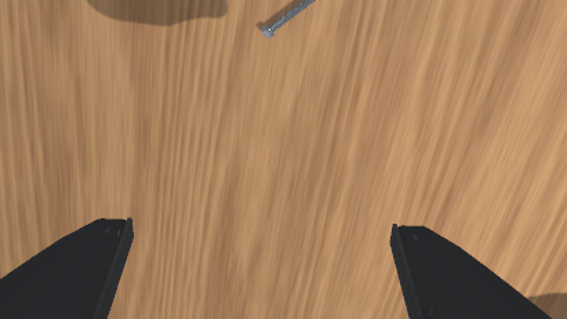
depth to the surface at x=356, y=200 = 24.5 cm
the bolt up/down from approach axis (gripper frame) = up by 2.2 cm
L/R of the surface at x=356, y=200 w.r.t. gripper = right
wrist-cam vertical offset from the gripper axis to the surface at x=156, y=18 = up by 1.7 cm
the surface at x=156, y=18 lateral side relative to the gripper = left
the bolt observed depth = 20.9 cm
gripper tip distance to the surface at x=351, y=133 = 10.1 cm
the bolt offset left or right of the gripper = right by 0.8 cm
